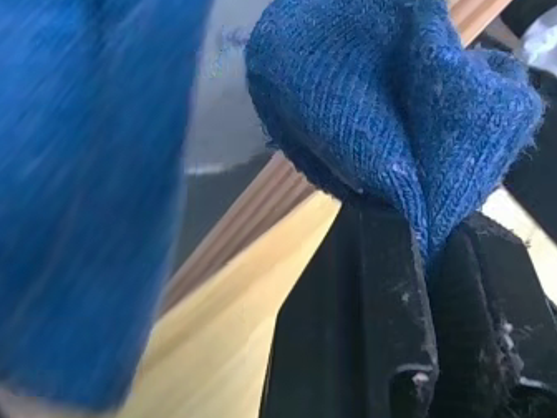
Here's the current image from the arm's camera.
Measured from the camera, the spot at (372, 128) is eight centimetres away.
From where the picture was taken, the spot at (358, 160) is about eight centimetres away.
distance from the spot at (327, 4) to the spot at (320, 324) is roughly five centimetres
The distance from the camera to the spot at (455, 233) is eight centimetres.
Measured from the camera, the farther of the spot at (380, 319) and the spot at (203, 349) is the spot at (203, 349).
